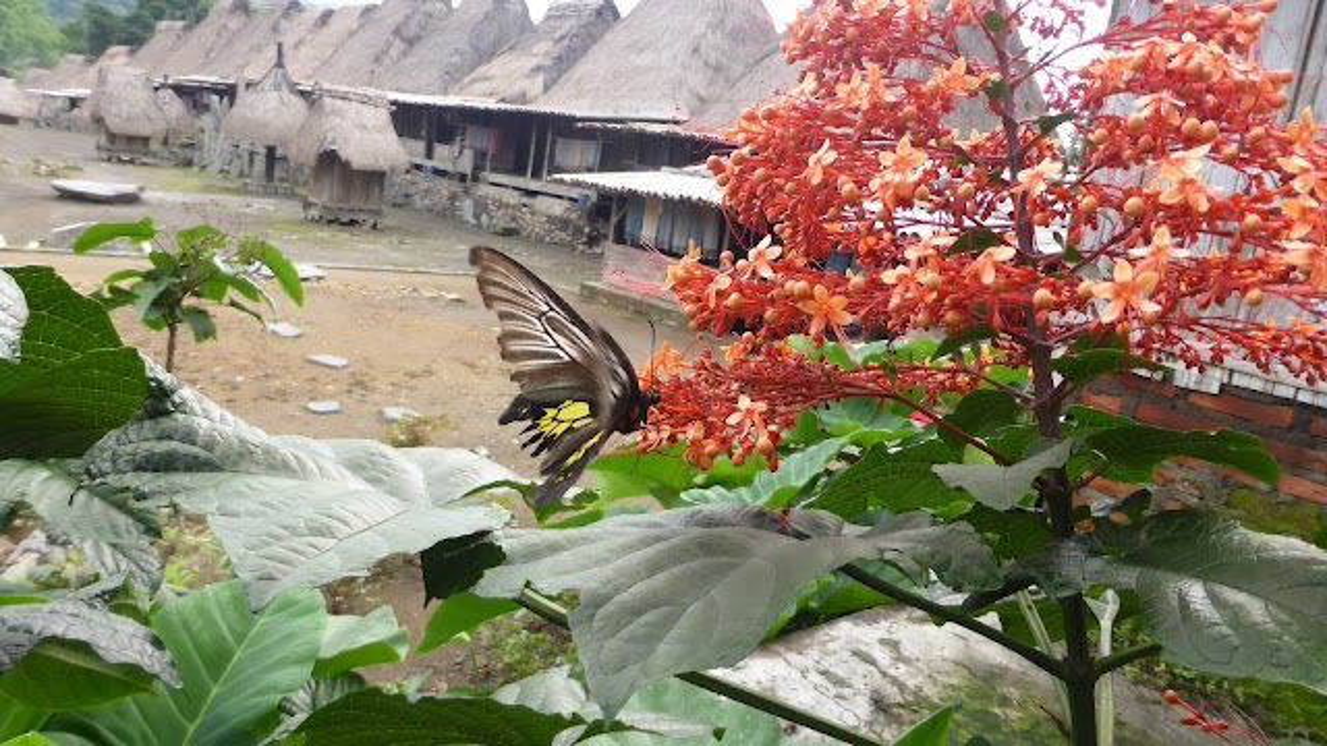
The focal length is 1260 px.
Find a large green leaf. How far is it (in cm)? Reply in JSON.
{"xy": [293, 492], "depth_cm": 43.8}
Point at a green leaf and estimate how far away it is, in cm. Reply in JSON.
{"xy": [666, 589], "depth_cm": 41.9}
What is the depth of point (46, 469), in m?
0.44
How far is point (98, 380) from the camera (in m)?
0.42
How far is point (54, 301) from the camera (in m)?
0.45
